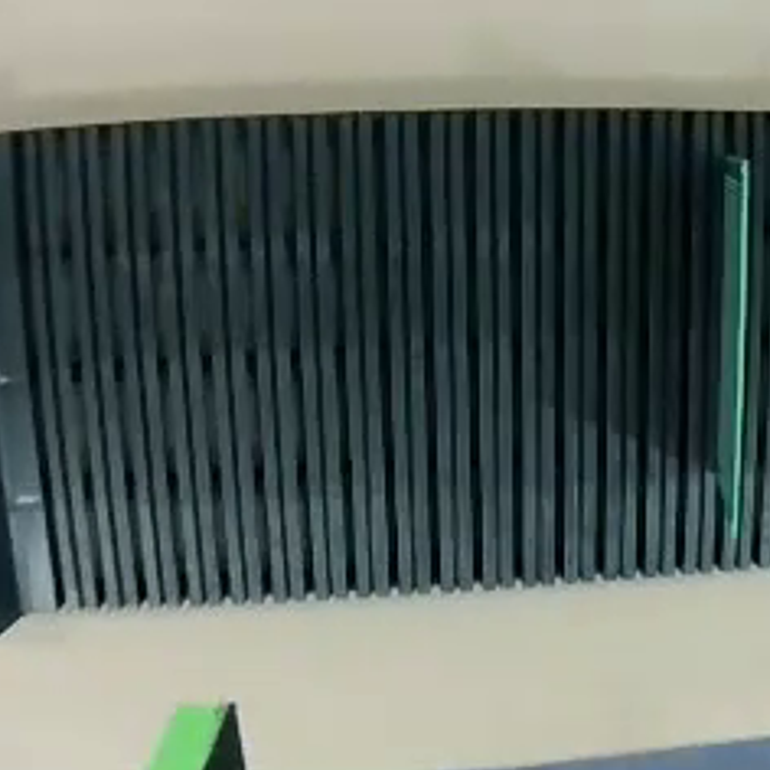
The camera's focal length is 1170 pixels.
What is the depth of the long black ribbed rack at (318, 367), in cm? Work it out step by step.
True span ~ 17.7 cm
Opposite edges: (541, 111), (574, 582)
Apparent span = sqrt((574 - 541)**2 + (582 - 111)**2) = 472 px
Distance from the camera = focal length * true span / apparent span = 1170 * 17.7 / 472 = 43.9 cm
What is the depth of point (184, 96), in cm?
39.8
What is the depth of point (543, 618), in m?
0.468
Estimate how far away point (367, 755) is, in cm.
47.1
